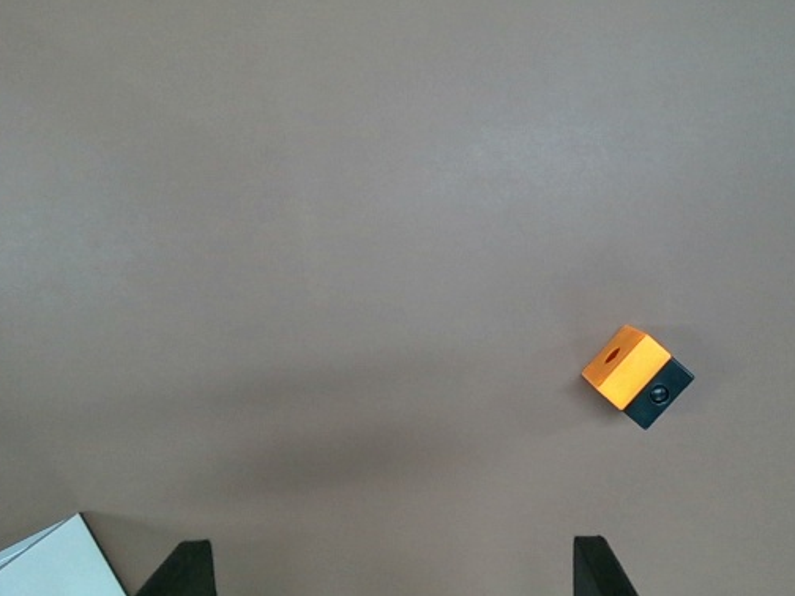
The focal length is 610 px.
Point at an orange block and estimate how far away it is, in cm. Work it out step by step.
Position in the image: (631, 357)
Endpoints: (601, 392), (651, 337)
Size in pixels = sqrt((651 - 601)**2 + (392 - 337)**2) = 74 px
Real size ~ 7.0 cm
Depth = focal length * real size / size in pixels = 610 * 7.0 / 74 = 57.7 cm
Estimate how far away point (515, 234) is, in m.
0.643
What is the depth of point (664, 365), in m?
0.582
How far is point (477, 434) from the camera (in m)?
0.676
